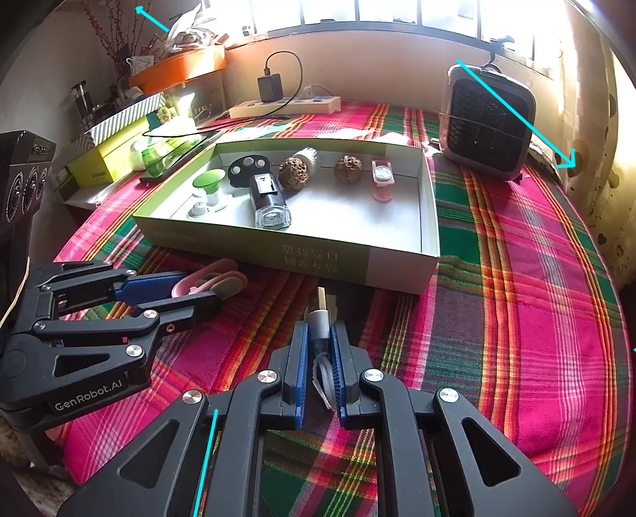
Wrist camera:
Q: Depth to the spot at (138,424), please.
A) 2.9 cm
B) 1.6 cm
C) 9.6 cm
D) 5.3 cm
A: C) 9.6 cm
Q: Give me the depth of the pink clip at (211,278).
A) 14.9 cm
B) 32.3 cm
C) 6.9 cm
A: A) 14.9 cm
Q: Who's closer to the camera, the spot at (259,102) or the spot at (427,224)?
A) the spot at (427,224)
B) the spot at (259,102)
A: A) the spot at (427,224)
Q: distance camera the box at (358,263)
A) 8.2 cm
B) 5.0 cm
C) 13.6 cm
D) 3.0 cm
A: C) 13.6 cm
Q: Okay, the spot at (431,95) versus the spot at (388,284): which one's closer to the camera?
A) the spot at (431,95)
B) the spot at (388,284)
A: B) the spot at (388,284)
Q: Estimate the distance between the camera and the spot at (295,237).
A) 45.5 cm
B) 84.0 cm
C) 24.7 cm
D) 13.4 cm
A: D) 13.4 cm
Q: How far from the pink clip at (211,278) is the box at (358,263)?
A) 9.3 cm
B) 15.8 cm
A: A) 9.3 cm
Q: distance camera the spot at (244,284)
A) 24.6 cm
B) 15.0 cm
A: B) 15.0 cm
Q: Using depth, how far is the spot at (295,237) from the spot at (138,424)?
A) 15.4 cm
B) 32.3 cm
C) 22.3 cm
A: A) 15.4 cm
